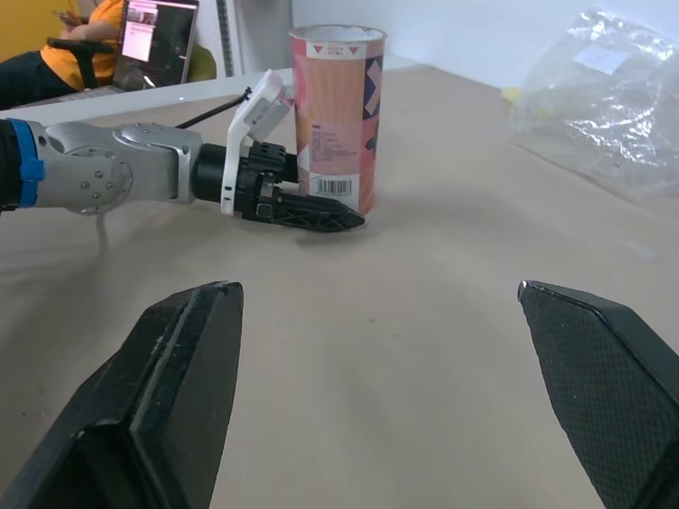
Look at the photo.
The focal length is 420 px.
<question>In three-dimensional space, how far apart are pixel (563, 120) and pixel (554, 320)?
[A] 86.5cm
[B] 51.7cm
[C] 30.9cm
[D] 18.5cm</question>
<answer>B</answer>
<question>In three-dimensional space, how far apart are pixel (343, 265) and pixel (373, 118)?
[A] 7.7cm
[B] 5.0cm
[C] 11.7cm
[D] 17.7cm</question>
<answer>C</answer>
<question>In three-dimensional space, how far apart are pixel (151, 245) and pixel (229, 52)?
[A] 227.1cm
[B] 110.5cm</question>
<answer>B</answer>
<question>What's the camera depth reading for pixel (563, 120)?
[A] 221.5cm
[B] 135.8cm
[C] 83.3cm
[D] 51.1cm</question>
<answer>D</answer>
<question>pixel (554, 320) further than 7cm from cam
[A] No
[B] Yes</question>
<answer>B</answer>
<question>Pixel (343, 265) — depth?
[A] 32.7cm
[B] 54.9cm
[C] 19.5cm</question>
<answer>A</answer>
<question>camera to pixel (373, 118) distance pls
[A] 20.6cm
[B] 76.2cm
[C] 31.8cm
[D] 49.3cm</question>
<answer>C</answer>
